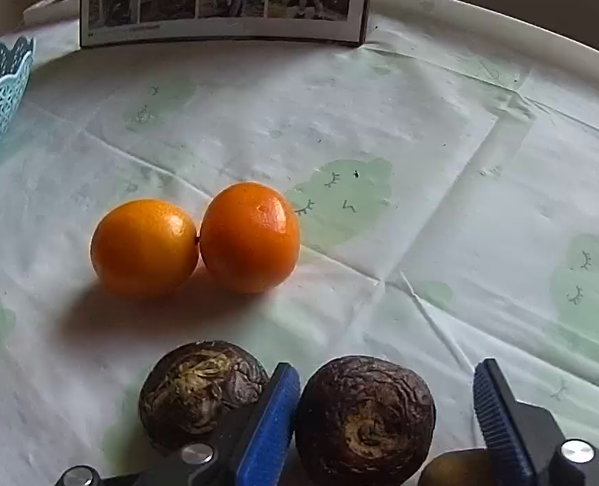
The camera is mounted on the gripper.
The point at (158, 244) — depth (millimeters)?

~141 mm.

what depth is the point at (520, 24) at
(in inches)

~11.5 in.

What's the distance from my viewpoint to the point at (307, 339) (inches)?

~5.6 in.

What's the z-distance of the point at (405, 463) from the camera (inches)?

~3.8 in.

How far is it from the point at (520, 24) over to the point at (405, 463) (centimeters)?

~35.3 cm.

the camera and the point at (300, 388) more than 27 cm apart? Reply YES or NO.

NO.

